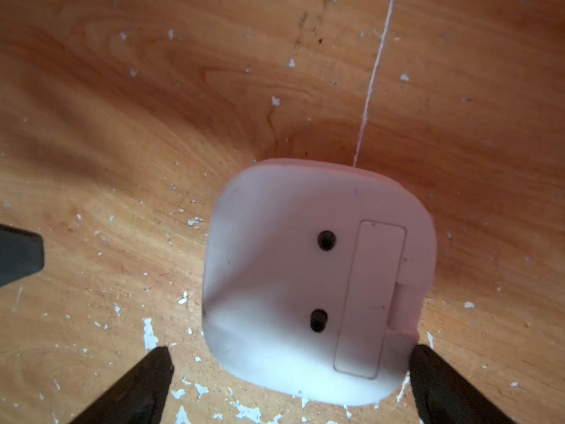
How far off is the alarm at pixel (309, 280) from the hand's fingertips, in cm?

2.9 cm away.

